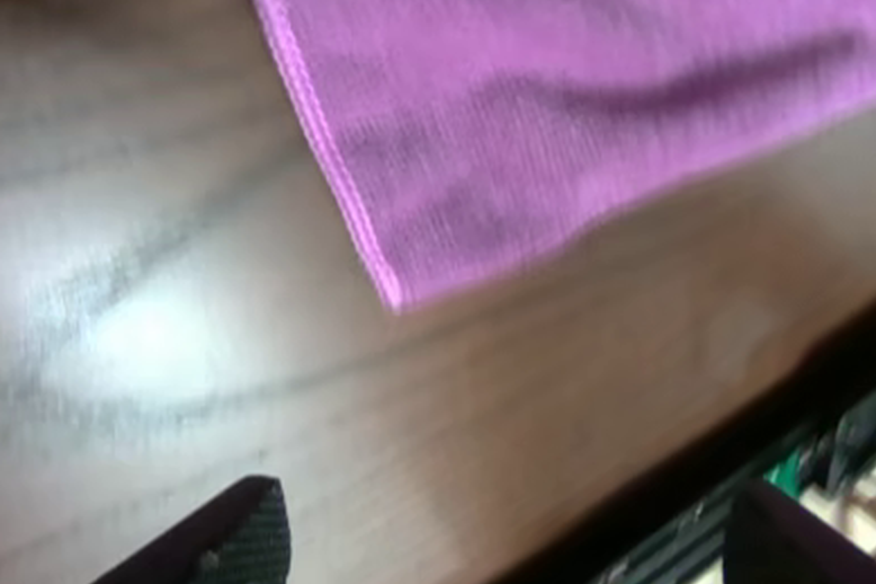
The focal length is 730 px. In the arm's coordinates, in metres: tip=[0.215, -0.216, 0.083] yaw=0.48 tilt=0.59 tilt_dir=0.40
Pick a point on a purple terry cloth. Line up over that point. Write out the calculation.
Purple terry cloth: pixel (570, 19)
Going straight down, the gripper lands at: (261, 232)
Offset right in the picture ≈ 0.083 m
Offset up in the picture ≈ 0.038 m
Picture right, in the arm's axes = (cos(yaw), sin(yaw)) = (cos(0.48), sin(0.48)) = (0.887, 0.462)
Picture up, in the arm's axes = (-sin(yaw), cos(yaw)) = (-0.462, 0.887)
Move = offset right · picture right + offset up · picture up = 0.083 · (0.887, 0.462) + 0.038 · (-0.462, 0.887) = (0.056, 0.072) m
Target = tip + move = (0.215, -0.216) + (0.056, 0.072) = (0.271, -0.144) m
Length of the move = √(0.056² + 0.072²) = 0.091 m
Lined up before the move (within 0.02 m)? 0.091 ≥ 0.02, so no
